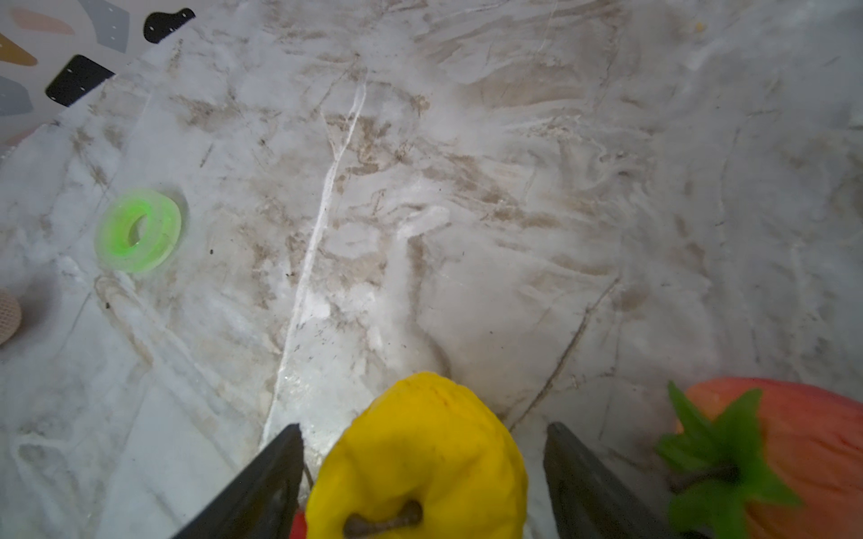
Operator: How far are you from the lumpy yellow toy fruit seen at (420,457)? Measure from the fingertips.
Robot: About 1 centimetre
